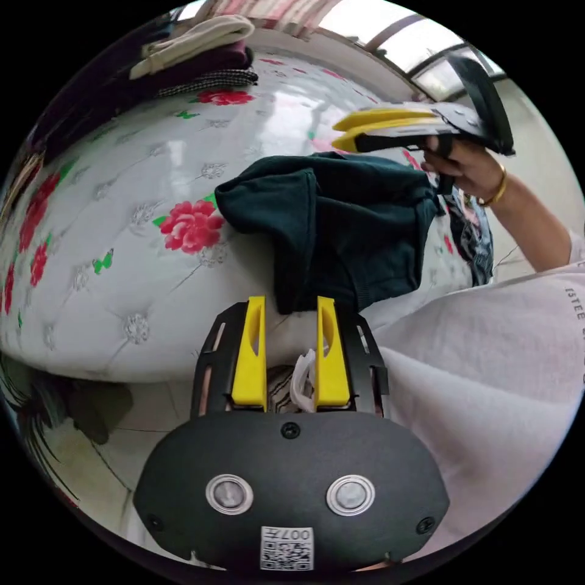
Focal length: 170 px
Prompt: i need the depth for the point at <253, 372>
Round it. Don't use digits.
Response: Seven centimetres

Prompt: Am I right that the point at <258, 260> is closer to the camera than the point at <181, 332>, or not?
Response: No

Prompt: Tell me the distance from the camera to the point at <241, 248>. Round it. Don't use digits.
Response: Nineteen centimetres

Prompt: Is distance camera to the point at <169, 181> smaller than 34 centimetres?
Response: Yes

